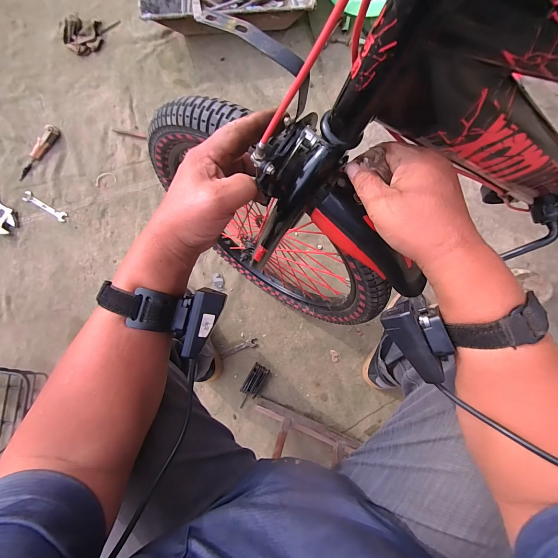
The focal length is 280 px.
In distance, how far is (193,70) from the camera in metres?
0.827

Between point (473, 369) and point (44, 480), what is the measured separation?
0.337 m

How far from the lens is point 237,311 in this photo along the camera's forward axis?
0.782m

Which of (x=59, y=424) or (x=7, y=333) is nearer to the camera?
(x=59, y=424)

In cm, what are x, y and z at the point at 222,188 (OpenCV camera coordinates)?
(-4.8, -7.6, 23.7)

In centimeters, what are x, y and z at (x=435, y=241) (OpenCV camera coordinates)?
(12.0, -2.8, 21.7)

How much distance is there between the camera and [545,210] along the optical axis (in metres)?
0.473

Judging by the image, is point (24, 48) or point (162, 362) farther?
point (24, 48)

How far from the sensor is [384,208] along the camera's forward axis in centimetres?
23.0

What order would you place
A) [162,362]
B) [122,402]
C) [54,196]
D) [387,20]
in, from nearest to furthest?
[387,20] → [122,402] → [162,362] → [54,196]

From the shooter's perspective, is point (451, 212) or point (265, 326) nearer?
point (451, 212)

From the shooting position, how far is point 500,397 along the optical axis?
0.222 metres

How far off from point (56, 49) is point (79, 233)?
54.7 centimetres

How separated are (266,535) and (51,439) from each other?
19.0 centimetres

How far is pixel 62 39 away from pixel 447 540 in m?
1.348

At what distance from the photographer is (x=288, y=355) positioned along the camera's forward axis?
2.504 ft

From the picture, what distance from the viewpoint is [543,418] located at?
20.7 centimetres

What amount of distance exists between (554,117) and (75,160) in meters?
1.328

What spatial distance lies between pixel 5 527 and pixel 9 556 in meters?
0.017

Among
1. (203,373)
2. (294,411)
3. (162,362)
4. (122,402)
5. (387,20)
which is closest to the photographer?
(387,20)

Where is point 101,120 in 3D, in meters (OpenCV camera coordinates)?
(-0.518, -0.464, 0.825)

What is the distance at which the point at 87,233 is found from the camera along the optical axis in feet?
2.691

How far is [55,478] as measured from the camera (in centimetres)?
20.7
